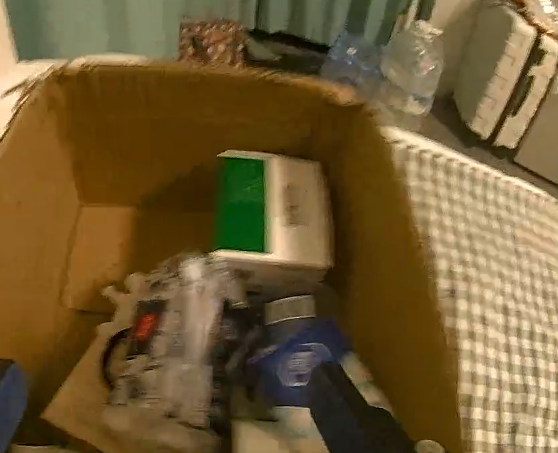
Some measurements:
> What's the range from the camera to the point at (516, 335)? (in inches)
Maybe 14.1 in.
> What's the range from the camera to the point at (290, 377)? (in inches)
Maybe 8.1 in.
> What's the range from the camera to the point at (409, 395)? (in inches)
Maybe 7.4 in.
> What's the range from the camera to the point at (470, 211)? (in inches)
Maybe 17.1 in.
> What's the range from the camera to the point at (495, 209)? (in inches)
Maybe 17.5 in.
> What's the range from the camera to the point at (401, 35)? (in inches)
Maybe 55.3 in.
